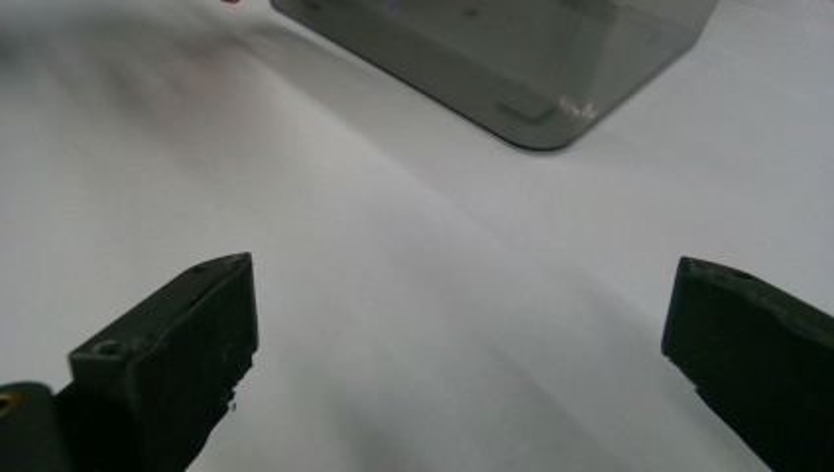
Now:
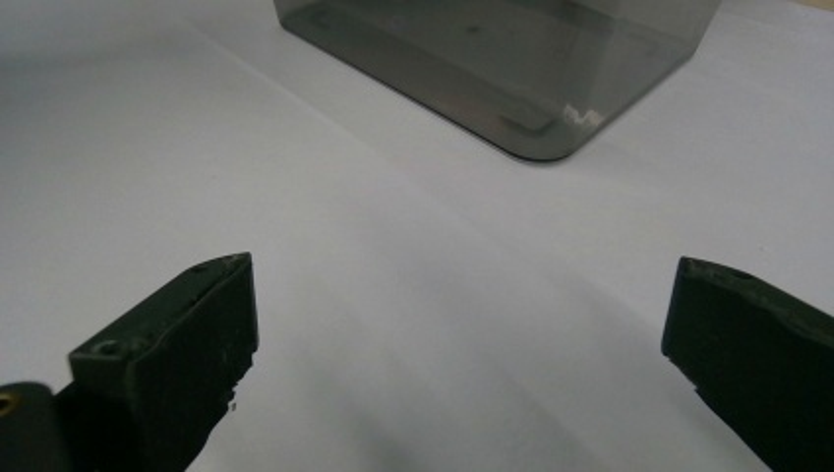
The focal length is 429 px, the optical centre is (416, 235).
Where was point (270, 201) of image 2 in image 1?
[259, 189]
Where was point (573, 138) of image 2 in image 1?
[572, 127]
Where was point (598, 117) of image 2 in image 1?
[597, 109]
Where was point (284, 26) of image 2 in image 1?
[274, 7]
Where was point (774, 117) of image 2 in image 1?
[777, 108]
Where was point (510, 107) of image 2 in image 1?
[509, 94]
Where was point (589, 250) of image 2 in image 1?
[588, 243]
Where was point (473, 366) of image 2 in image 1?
[468, 362]
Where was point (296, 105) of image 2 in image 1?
[287, 89]
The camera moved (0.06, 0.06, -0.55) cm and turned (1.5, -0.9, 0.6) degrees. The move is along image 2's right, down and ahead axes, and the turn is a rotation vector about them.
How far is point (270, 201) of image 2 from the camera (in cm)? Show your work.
In image 1: (259, 189)
Lens distortion: small
Without the rotation = (259, 189) rotated by (-1.5, 0.9, -0.6) degrees = (267, 202)
Parallax in x = 267 - 270 = -3 px, too small to triangulate
Depth ~ 18.1 cm
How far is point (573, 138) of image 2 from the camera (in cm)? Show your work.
In image 1: (572, 127)
Lens distortion: small
Without the rotation = (572, 127) rotated by (-1.5, 0.9, -0.6) degrees = (578, 137)
Parallax in x = 578 - 573 = 5 px, too small to triangulate
Depth ~ 20.0 cm
